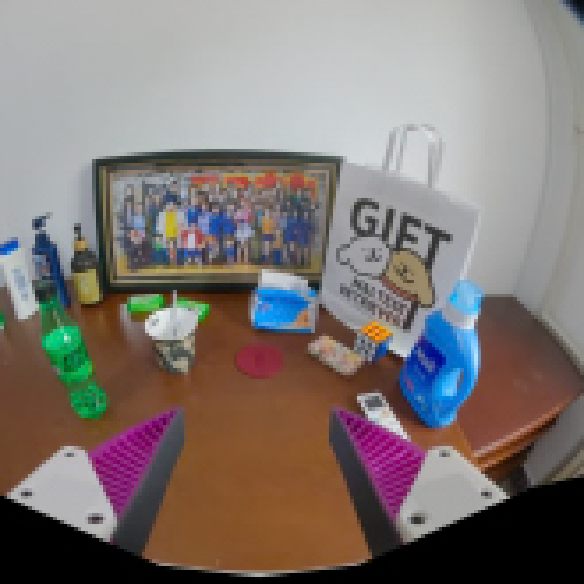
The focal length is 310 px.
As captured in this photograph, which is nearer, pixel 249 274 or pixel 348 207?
pixel 348 207

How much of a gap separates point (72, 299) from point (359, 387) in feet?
2.425

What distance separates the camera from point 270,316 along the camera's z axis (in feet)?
2.157

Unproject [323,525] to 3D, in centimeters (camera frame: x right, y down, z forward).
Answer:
(5.1, 30.4, 31.7)

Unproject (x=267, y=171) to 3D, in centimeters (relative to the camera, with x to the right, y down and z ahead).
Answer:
(-5.5, -29.3, 71.5)

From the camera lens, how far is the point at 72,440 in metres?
0.352

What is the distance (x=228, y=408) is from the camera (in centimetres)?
47.8

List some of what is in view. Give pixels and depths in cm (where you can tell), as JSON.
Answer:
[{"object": "green bottle", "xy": [76, 362], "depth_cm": 33.8}, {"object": "pink stemmed glass", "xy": [260, 352]}, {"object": "small white cup", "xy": [178, 327]}, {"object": "brown wooden table", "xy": [245, 433], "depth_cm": 44.1}, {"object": "blue detergent bottle", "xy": [447, 362], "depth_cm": 43.8}]

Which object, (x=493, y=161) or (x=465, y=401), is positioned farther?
(x=493, y=161)

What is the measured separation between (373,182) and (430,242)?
160mm

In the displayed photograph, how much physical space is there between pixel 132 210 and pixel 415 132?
81.2 cm

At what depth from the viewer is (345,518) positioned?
32.7 centimetres

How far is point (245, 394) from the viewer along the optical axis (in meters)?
0.509

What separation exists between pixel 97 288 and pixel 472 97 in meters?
1.272

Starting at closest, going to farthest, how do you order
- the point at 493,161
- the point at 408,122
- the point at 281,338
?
1. the point at 281,338
2. the point at 408,122
3. the point at 493,161

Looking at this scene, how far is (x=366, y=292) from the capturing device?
65.4 cm

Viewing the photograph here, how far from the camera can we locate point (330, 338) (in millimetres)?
672

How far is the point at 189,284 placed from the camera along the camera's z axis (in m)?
0.754
